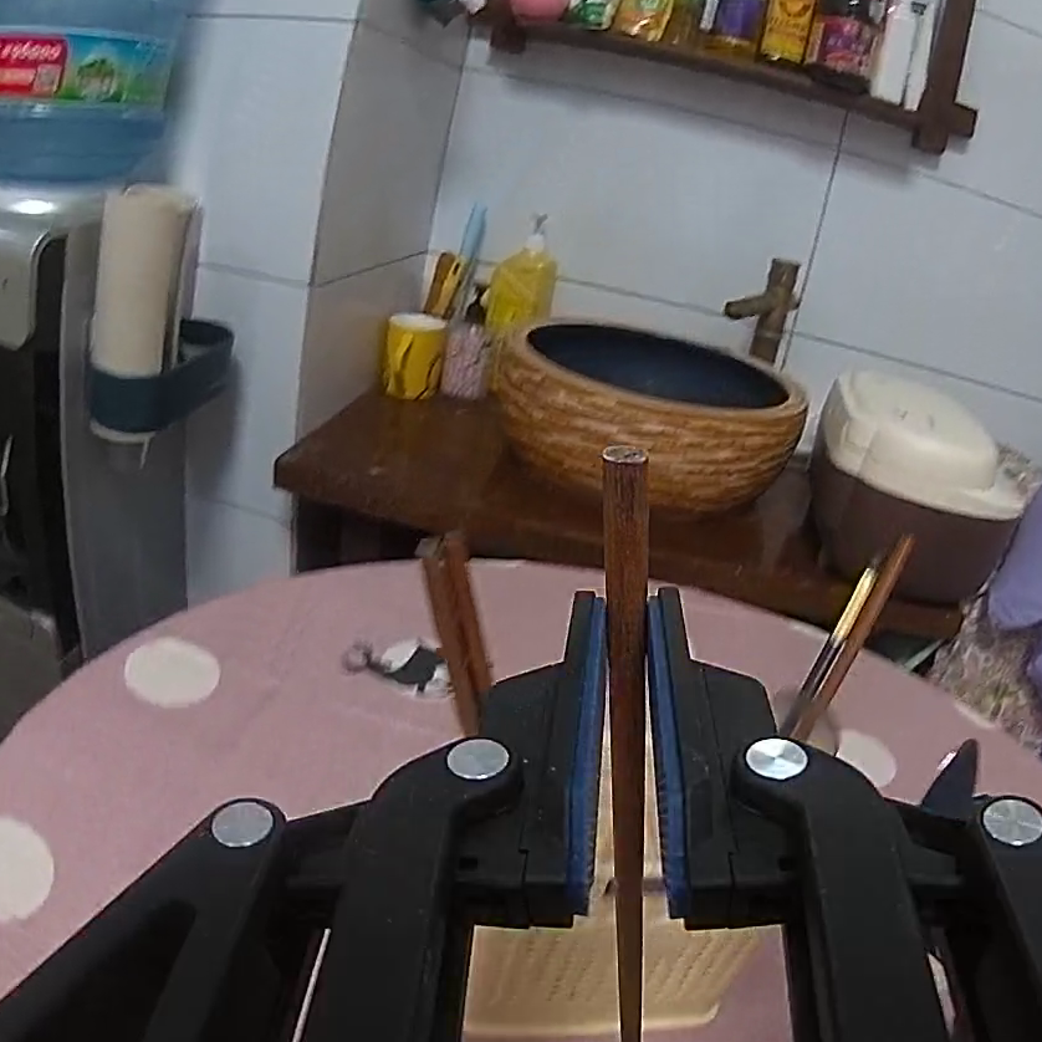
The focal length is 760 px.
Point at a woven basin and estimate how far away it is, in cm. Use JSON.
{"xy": [719, 422], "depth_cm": 78.7}
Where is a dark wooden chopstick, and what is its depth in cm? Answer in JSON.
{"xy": [890, 568], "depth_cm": 30.7}
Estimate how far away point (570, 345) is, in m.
1.05
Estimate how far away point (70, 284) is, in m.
0.56
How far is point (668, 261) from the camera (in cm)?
116.0
